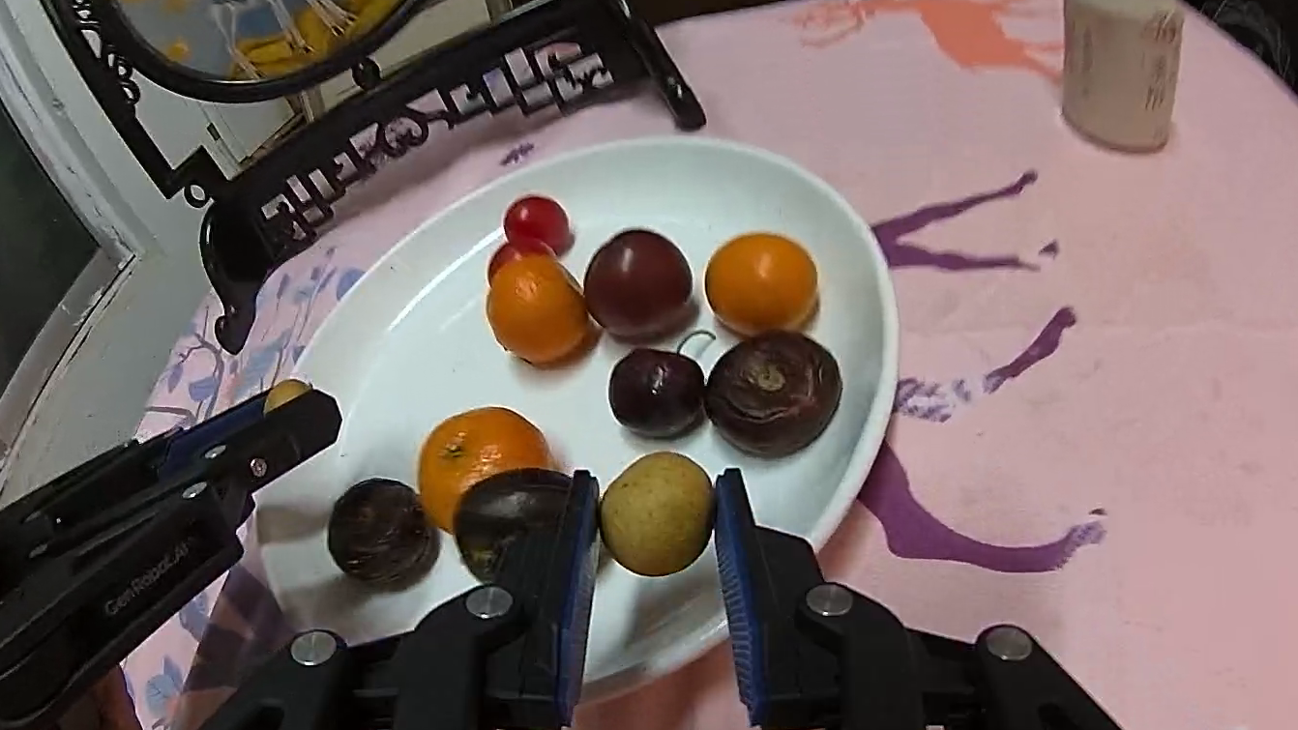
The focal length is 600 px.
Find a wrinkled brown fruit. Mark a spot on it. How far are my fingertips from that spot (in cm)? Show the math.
Where the fingertips would meet: at (666, 503), depth ≈ 12.9 cm
Wrinkled brown fruit: at (774, 392), depth ≈ 16.7 cm
Forward = object depth - fingertip depth = 16.7 - 12.9 = 3.8 cm
Right of the fingertips ≈ 3.1 cm
Down from the fingertips ≈ -2.2 cm
Straight-line distance = √(forward² + right² + down²) = √(3.8² + 3.1² + (-2.2)²) = 5.4 cm
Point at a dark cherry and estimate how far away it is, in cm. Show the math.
Pixel: (656, 392)
Opposite edges: (608, 394), (706, 394)
Apparent size = 706 - 608 = 98 px
Real size ≈ 3.0 cm
Depth = focal length · real size / apparent size = 600 · 3.0 / 98 = 18.4 cm
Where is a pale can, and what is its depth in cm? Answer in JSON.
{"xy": [1120, 51], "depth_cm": 18.3}
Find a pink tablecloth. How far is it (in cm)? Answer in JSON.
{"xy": [1154, 385], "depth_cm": 14.6}
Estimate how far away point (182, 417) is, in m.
0.342
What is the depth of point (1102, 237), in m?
0.190
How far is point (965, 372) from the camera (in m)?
0.178
